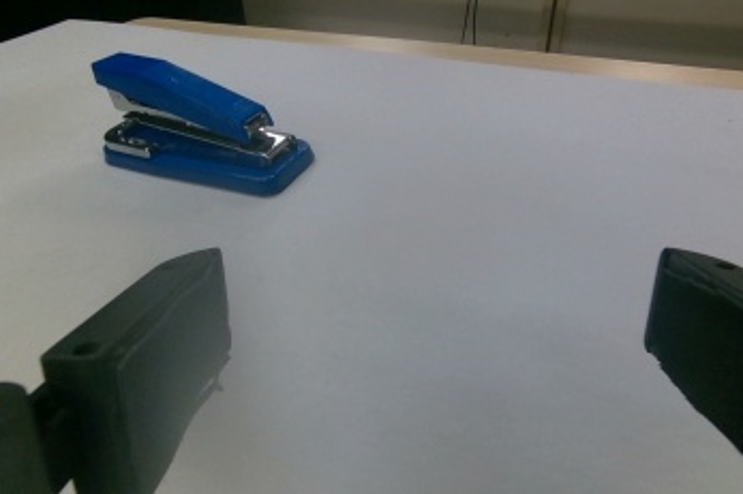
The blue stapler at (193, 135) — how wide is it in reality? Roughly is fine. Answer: 6 cm, roughly.
